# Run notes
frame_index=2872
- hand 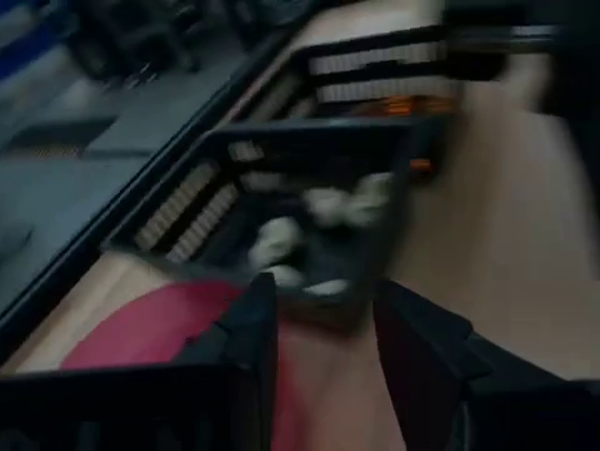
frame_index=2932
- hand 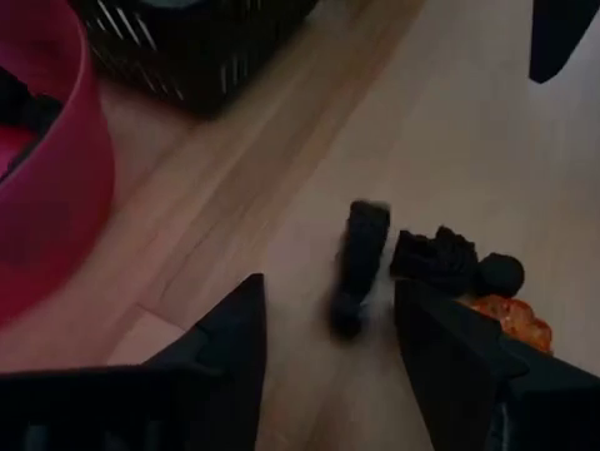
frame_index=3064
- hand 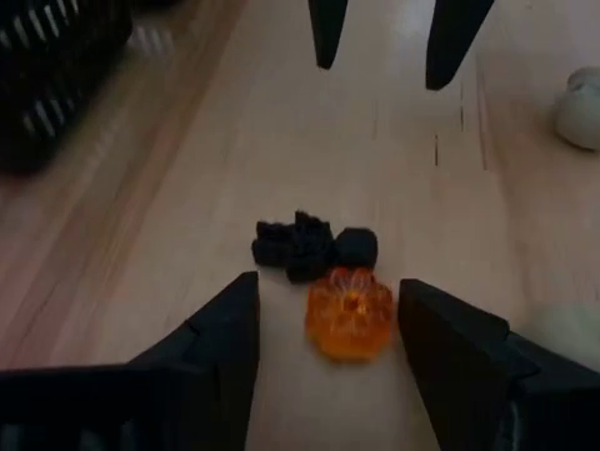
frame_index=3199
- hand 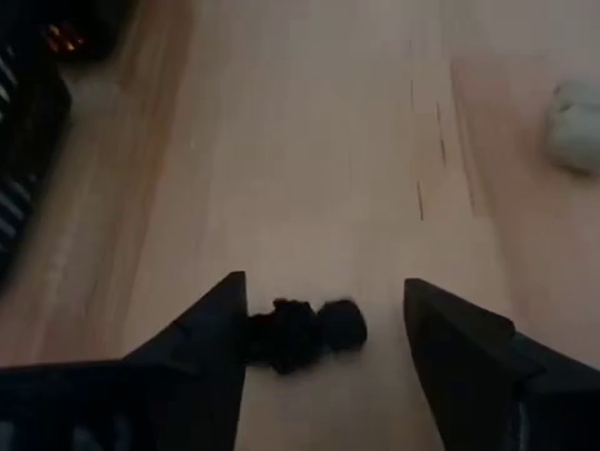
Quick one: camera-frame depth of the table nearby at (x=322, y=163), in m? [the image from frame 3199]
0.138 m
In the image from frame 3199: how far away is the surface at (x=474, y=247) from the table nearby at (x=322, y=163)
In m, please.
0.056 m
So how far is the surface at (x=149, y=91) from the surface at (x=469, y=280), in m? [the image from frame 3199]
0.140 m
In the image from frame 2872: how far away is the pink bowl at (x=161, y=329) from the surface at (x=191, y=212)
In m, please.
0.091 m
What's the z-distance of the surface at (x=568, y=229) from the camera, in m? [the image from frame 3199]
0.116 m
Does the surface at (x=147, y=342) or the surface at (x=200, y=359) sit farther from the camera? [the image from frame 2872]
the surface at (x=147, y=342)
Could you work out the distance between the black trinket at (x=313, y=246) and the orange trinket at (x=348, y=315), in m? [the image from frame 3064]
0.022 m
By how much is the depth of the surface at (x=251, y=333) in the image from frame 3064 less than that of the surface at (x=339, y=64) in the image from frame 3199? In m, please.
0.068 m
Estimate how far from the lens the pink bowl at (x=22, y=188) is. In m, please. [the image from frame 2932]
0.090 m
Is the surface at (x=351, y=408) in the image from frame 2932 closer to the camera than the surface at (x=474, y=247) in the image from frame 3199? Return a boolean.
true
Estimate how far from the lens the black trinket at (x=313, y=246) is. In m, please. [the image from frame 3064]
0.112 m
